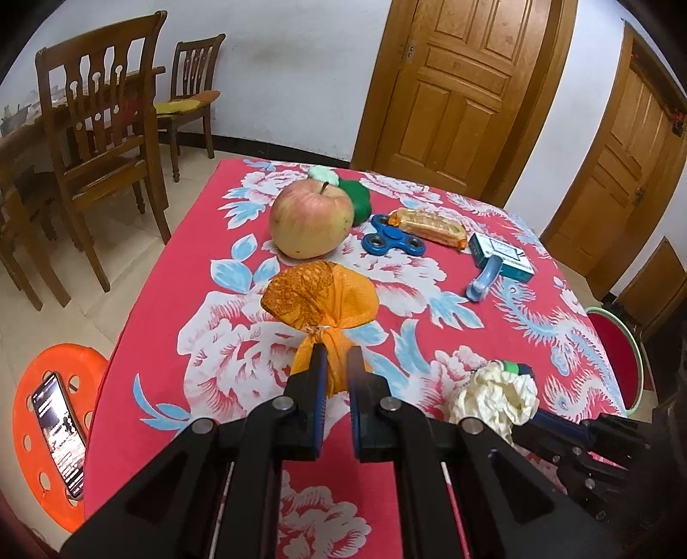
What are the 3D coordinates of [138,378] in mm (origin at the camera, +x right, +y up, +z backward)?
(-139, -65, -135)

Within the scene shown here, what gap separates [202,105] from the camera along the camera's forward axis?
3.690 feet

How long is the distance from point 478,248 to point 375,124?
1.44 m

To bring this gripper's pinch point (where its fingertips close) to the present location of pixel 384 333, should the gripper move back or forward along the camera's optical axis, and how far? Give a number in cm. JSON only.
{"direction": "forward", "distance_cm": 7.1}

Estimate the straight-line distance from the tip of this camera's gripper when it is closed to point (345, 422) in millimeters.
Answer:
56

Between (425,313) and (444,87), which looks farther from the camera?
(444,87)

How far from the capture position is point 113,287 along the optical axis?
77.2 cm

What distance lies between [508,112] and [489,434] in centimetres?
179.4

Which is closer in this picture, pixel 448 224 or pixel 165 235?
pixel 448 224

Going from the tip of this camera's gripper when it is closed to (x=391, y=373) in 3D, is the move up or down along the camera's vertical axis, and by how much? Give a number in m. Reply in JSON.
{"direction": "down", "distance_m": 0.028}

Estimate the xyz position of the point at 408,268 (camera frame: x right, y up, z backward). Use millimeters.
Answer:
(68, 15, -258)

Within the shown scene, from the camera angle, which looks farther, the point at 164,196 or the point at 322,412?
the point at 164,196

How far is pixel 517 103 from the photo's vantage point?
40.69 inches

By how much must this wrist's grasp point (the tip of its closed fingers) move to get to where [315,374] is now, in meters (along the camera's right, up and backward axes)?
(-0.009, 0.001, 0.036)

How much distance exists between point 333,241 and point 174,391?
167 millimetres

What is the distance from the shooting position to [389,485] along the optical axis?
4.91 inches

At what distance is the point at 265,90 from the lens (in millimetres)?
1282

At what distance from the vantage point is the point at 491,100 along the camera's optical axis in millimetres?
1109

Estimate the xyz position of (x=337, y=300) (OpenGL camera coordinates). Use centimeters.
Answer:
(-0.1, -0.8, -12.4)

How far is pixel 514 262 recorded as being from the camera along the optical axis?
278mm

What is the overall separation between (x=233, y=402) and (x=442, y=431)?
12.8 centimetres

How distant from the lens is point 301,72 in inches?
45.86

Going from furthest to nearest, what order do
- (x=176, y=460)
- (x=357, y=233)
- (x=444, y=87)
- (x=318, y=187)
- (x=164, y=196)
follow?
1. (x=444, y=87)
2. (x=164, y=196)
3. (x=357, y=233)
4. (x=318, y=187)
5. (x=176, y=460)

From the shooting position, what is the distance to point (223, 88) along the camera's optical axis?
4.261 feet

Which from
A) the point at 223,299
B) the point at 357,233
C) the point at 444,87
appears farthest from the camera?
the point at 444,87

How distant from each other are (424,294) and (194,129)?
214.0cm

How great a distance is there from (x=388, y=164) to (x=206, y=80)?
1.38 metres
